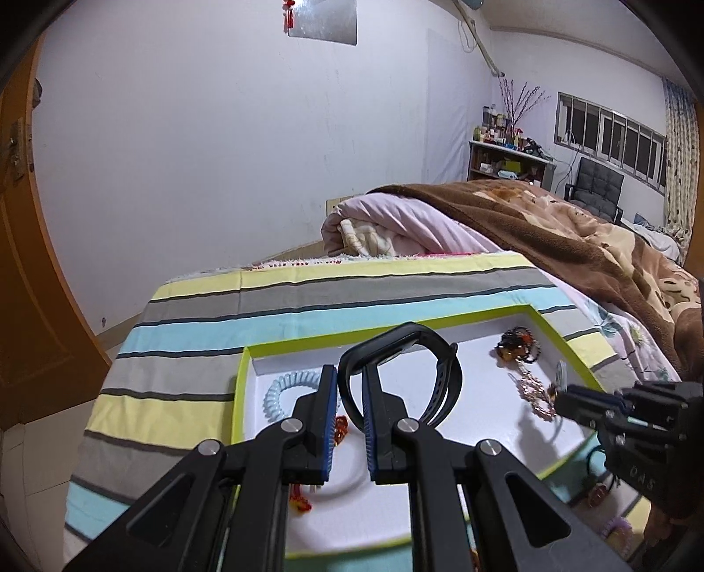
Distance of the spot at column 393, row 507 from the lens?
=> About 128 mm
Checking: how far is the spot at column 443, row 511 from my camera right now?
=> About 45 mm
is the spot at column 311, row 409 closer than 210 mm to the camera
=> Yes
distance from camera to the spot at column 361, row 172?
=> About 1385 mm
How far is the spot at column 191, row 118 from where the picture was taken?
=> About 737 mm
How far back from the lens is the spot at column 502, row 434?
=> About 161 mm
